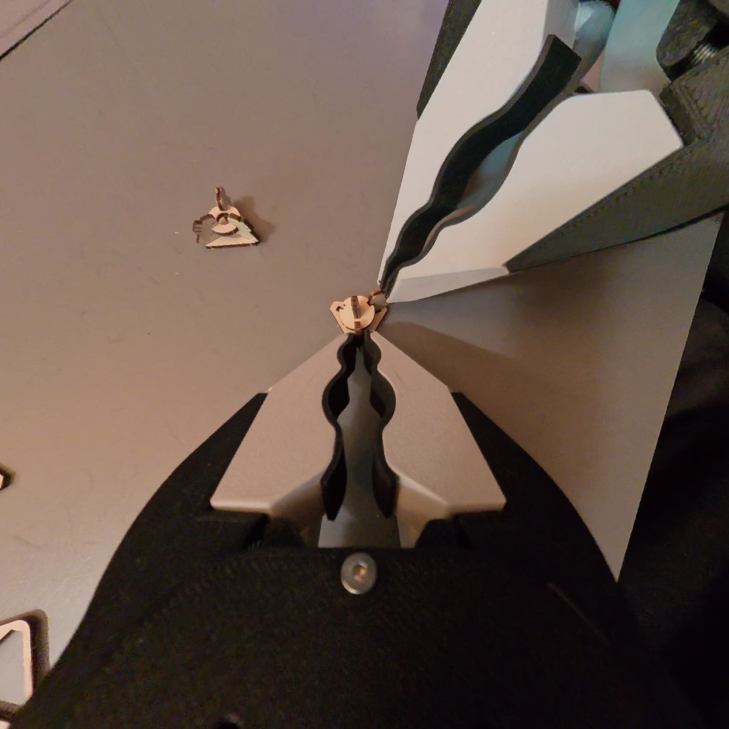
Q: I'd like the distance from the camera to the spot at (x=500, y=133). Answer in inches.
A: About 3.6 in
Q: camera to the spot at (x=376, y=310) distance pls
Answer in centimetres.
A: About 16.2 cm
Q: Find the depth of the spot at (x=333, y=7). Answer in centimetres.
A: About 22.0 cm
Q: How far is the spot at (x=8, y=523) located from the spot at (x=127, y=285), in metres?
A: About 0.116 m
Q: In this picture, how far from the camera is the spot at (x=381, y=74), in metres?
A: About 0.206 m
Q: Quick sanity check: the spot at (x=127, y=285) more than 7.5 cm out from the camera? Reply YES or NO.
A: YES
